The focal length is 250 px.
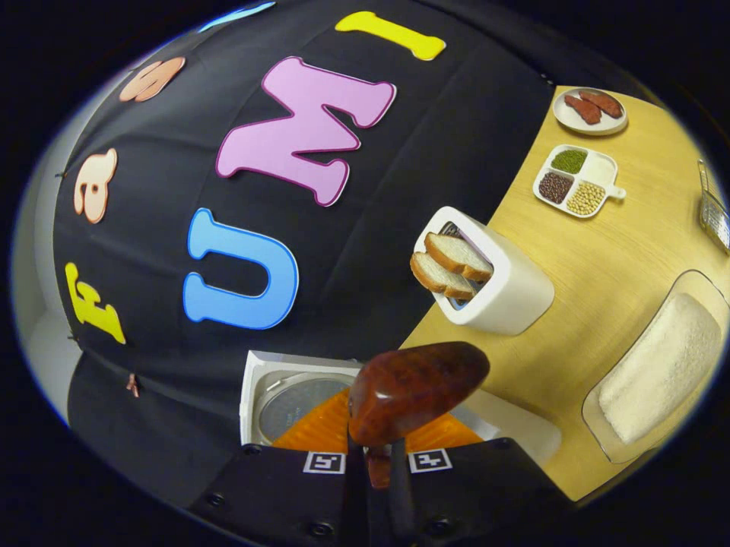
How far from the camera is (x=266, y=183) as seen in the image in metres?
0.45

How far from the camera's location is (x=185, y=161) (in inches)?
14.64

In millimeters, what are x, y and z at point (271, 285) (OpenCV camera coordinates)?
(-218, 30, 540)

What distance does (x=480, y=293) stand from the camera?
289 mm

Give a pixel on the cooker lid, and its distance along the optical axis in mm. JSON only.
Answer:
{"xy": [291, 402], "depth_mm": 266}

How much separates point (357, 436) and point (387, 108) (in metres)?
0.60

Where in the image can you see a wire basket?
(714, 216)

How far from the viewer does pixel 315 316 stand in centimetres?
60.2

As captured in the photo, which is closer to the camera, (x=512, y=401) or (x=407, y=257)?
(x=512, y=401)

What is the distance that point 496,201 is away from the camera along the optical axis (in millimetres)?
557

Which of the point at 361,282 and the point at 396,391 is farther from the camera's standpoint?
the point at 361,282

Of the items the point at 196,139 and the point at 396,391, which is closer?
the point at 396,391

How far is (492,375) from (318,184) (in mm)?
555

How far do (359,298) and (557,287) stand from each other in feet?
1.48

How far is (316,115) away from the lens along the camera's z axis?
15.78 inches

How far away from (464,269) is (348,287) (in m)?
0.34

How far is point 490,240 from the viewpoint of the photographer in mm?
297

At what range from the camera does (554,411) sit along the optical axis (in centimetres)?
22.6

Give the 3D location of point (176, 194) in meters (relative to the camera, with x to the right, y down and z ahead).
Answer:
(-0.431, -0.207, 0.399)
